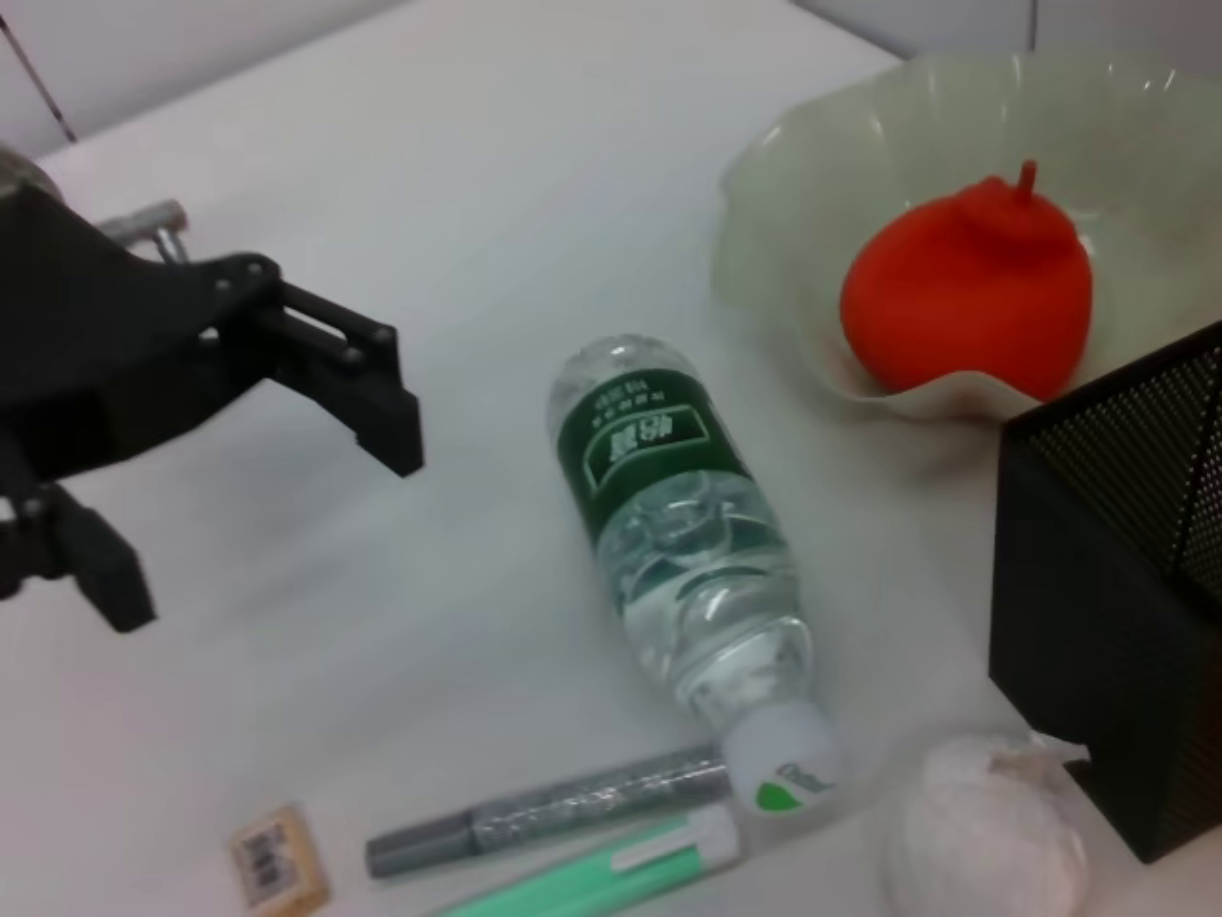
the depth at the bottle? Tell me briefly.
Answer: The camera is 34.6cm from the bottle.
What's the grasp width for the bottle? Tell me briefly.
Answer: roughly 5.5cm
